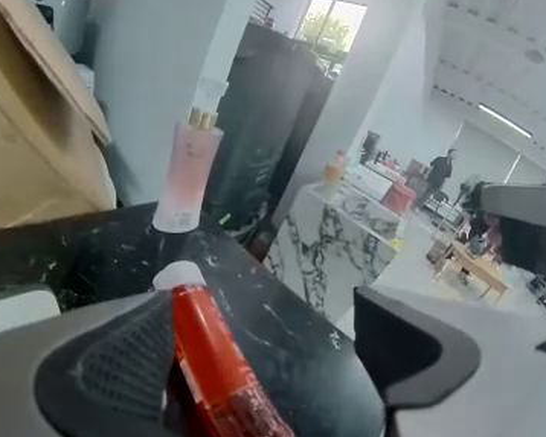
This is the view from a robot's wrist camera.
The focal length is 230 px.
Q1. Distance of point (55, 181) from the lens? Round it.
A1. around 0.25 m

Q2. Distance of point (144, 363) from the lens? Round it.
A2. around 0.07 m

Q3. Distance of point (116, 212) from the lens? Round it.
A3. around 0.35 m

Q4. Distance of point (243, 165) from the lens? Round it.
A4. around 0.99 m

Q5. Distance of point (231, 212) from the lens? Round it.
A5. around 1.10 m

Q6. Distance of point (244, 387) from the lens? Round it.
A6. around 0.18 m

